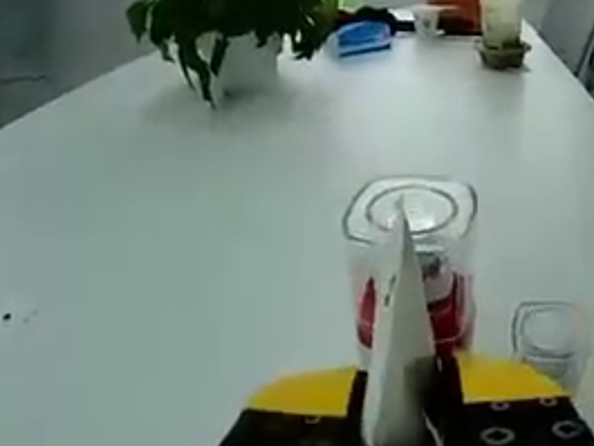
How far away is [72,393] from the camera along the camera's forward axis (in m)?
0.303

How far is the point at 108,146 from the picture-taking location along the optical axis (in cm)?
72.4

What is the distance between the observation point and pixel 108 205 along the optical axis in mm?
546

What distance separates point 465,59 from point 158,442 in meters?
0.913

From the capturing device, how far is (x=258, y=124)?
28.24 inches

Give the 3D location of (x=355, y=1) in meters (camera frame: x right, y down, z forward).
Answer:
(0.258, -1.078, 2.121)

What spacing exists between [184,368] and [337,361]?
0.348 ft

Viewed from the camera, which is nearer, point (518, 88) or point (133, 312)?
point (133, 312)

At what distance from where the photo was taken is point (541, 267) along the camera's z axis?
34.2cm

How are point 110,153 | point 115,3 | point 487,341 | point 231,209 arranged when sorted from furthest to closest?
point 115,3, point 110,153, point 231,209, point 487,341

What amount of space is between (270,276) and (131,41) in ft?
8.497

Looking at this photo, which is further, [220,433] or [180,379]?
[180,379]

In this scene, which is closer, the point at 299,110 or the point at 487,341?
the point at 487,341

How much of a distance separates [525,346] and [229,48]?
0.759 metres

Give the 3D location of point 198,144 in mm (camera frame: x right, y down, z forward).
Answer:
(-145, -109, 673)

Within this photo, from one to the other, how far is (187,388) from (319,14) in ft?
2.205

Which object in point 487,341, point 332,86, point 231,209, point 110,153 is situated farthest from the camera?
point 332,86

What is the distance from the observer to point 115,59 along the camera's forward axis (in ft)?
8.633

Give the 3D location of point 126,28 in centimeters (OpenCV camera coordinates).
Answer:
(-105.3, -107.8, 250.3)

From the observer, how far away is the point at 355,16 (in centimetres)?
115.7

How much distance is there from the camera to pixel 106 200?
559 mm

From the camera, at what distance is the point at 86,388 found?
0.307m

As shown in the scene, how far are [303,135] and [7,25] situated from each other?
321.4 centimetres
